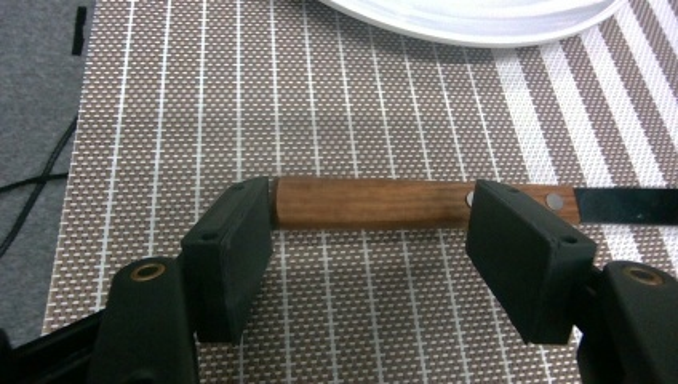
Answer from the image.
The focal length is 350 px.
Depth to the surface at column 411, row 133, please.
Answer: approx. 12.6cm
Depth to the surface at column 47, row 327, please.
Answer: approx. 9.1cm
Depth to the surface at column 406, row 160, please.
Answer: approx. 12.2cm
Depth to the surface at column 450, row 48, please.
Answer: approx. 14.1cm
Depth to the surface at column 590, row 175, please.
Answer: approx. 12.9cm
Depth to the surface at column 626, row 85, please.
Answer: approx. 14.6cm
